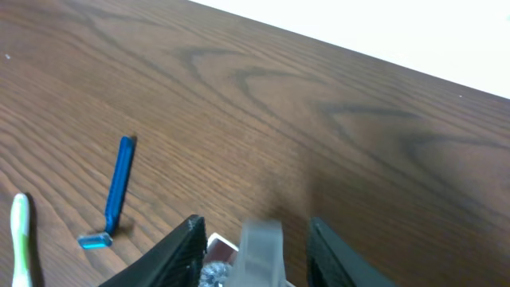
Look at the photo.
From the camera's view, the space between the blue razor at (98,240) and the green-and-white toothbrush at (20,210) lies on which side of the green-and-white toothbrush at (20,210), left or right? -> right
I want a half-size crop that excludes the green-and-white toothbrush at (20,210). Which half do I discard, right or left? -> left
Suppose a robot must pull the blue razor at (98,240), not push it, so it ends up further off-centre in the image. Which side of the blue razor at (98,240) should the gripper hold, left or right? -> left
